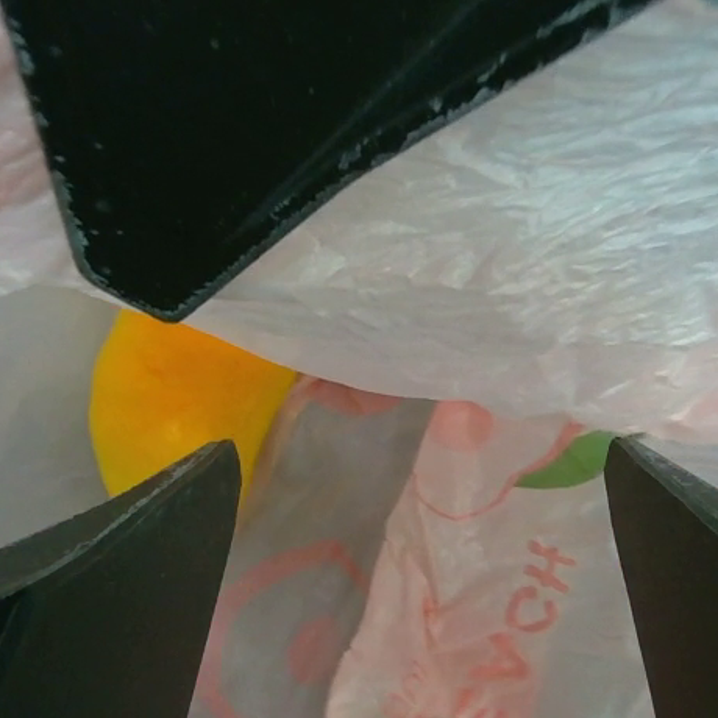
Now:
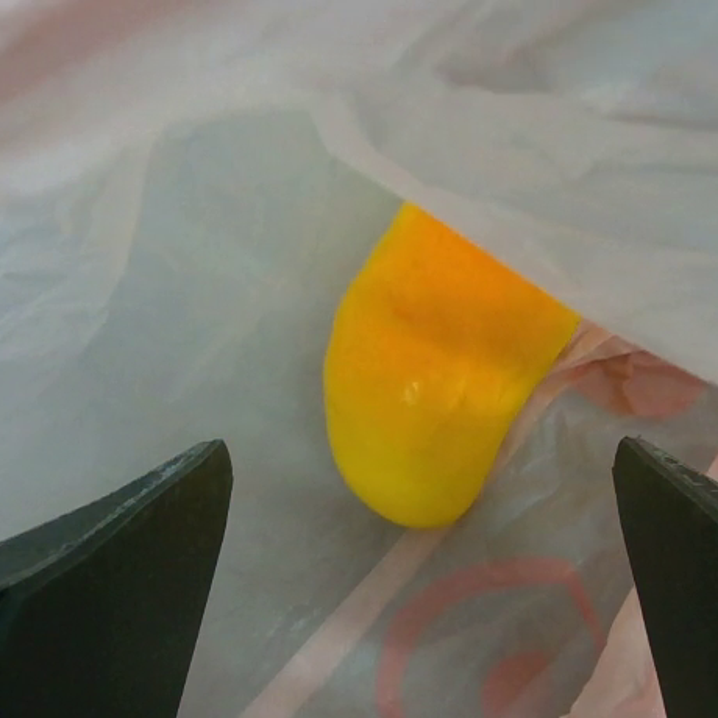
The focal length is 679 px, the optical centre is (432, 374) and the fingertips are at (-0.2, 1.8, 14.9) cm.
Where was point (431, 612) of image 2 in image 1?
[239, 606]
